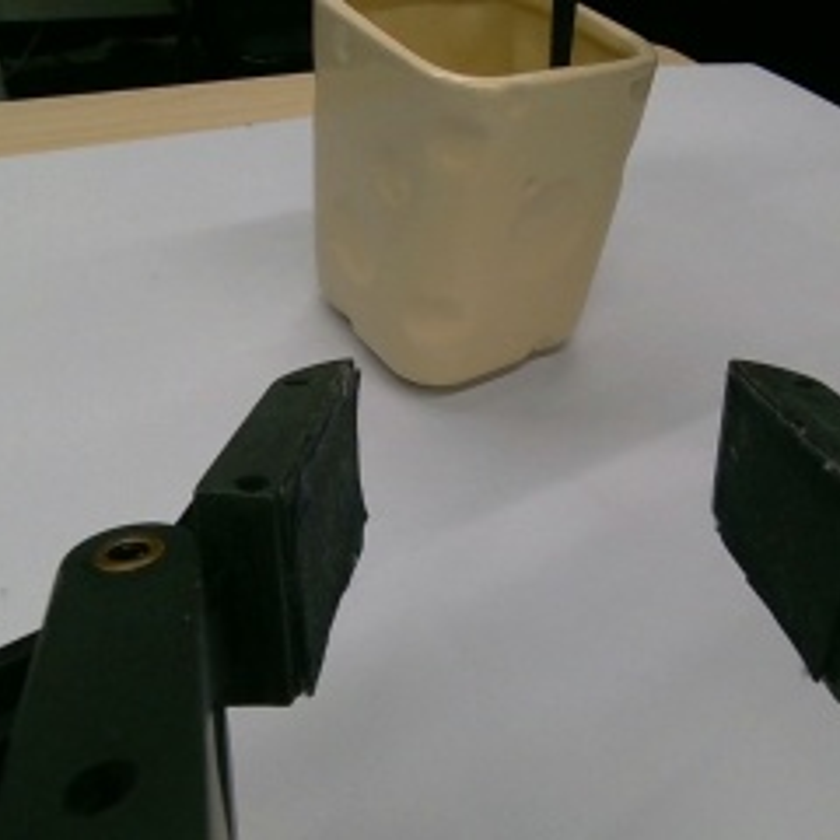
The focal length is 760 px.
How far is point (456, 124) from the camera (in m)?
0.193
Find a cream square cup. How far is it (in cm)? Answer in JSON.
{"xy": [470, 138], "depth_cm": 19.5}
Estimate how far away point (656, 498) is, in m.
0.247
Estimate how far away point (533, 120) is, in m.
0.200
